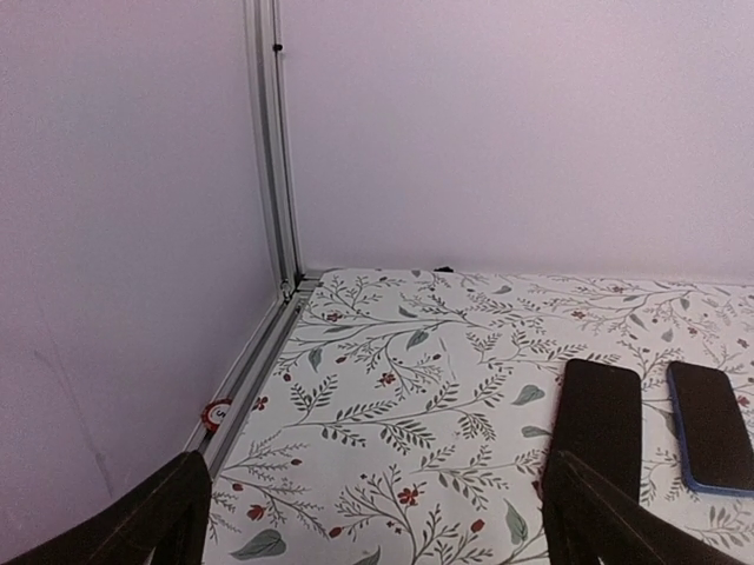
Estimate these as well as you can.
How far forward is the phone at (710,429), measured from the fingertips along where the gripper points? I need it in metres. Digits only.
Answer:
0.089
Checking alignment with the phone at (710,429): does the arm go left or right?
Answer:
right
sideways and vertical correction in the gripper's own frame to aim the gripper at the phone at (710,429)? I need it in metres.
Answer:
0.265 to the right, 0.117 down
